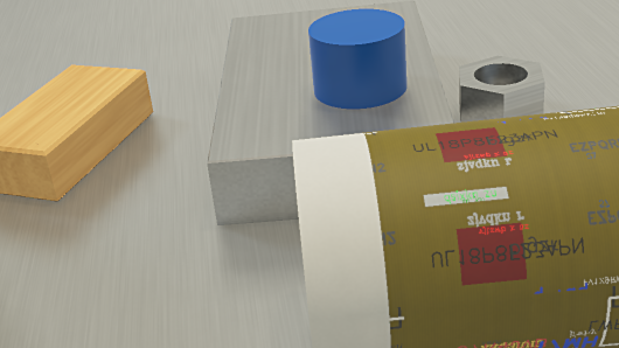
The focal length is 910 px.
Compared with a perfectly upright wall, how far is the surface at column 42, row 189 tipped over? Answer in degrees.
0

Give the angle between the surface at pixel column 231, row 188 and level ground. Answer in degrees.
90

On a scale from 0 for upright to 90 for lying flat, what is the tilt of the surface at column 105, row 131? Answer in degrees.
0

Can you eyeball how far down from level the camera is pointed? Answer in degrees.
30

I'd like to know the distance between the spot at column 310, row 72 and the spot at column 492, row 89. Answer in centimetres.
5.7

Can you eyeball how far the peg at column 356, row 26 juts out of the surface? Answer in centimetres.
2.0

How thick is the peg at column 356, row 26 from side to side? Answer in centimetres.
2.8

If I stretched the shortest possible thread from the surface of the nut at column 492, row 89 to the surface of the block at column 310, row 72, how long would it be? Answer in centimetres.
0.7

